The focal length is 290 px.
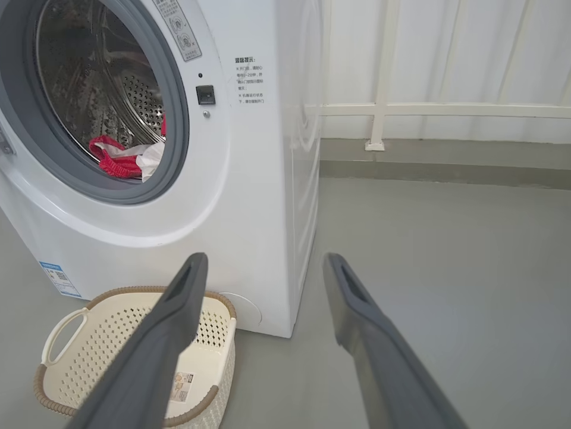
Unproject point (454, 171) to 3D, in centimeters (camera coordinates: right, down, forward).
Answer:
(56.7, -14.2, 103.2)

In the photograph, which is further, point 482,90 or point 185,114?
point 482,90

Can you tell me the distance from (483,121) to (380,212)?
1.951 ft

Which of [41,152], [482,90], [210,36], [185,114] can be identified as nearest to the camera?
[210,36]

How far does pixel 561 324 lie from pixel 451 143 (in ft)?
2.51

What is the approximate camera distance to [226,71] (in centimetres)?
30.3

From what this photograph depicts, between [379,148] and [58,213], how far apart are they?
3.333 feet

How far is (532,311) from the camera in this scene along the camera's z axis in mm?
612

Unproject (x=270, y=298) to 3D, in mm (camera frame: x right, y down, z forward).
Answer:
(-25, 142, 487)

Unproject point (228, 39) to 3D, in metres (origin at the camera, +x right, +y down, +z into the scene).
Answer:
(-0.057, -0.175, 0.286)

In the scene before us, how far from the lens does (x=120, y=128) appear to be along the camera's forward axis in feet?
1.90

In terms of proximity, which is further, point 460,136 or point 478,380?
point 460,136

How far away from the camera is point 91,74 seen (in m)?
0.56

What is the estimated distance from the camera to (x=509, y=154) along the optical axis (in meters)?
1.07

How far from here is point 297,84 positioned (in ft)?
1.26

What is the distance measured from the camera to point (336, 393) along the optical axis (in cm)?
48.4

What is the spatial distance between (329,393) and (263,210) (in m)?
0.33

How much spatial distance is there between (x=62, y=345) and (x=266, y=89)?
2.132 ft

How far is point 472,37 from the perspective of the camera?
3.109 feet

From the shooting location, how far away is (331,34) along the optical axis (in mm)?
988

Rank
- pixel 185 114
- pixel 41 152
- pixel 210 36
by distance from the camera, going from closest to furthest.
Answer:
pixel 210 36, pixel 185 114, pixel 41 152

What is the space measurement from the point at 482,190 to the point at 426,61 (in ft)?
1.52

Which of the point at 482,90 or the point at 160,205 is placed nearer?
the point at 160,205
